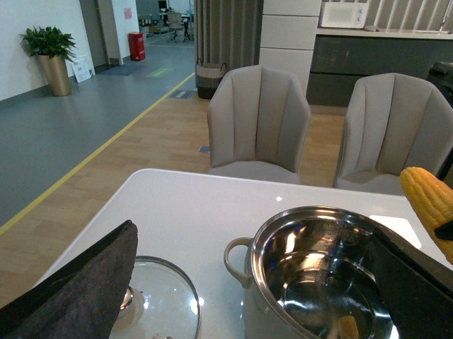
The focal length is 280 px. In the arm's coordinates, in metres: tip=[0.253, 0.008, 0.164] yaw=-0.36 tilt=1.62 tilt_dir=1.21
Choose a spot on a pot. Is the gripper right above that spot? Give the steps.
Pot: pixel (310, 282)
Spot straight below the gripper: below the picture
Error right in the picture ~ 0.135 m
Error up in the picture ~ 0.245 m
Picture right, in the arm's axes = (cos(yaw), sin(yaw)) = (cos(-0.36), sin(-0.36)) = (0.936, -0.352)
Picture up, in the arm's axes = (-sin(yaw), cos(yaw)) = (0.352, 0.936)
Move = error right * picture right + error up * picture up = 0.135 * (0.936, -0.352) + 0.245 * (0.352, 0.936) = (0.213, 0.182) m
Target = tip + move = (0.253, 0.008) + (0.213, 0.182) = (0.466, 0.190) m
Length of the move = sqrt(0.213**2 + 0.182**2) = 0.280 m
Lined up (within 0.02 m)? 0.280 >= 0.02, so no
